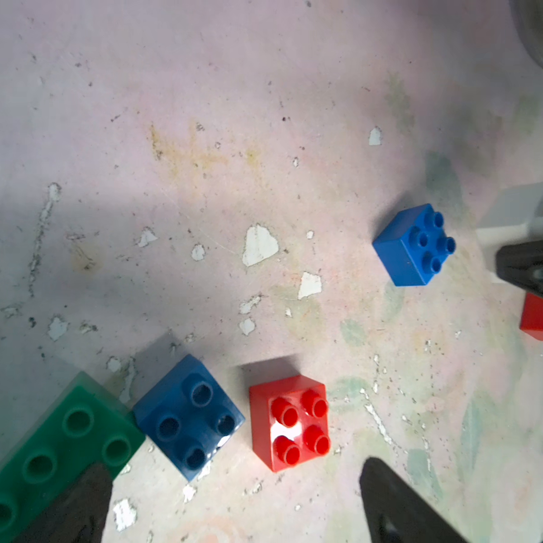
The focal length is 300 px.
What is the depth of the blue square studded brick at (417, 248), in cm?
16.2
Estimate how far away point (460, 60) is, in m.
0.206
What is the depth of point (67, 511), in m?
0.072
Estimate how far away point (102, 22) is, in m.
0.120
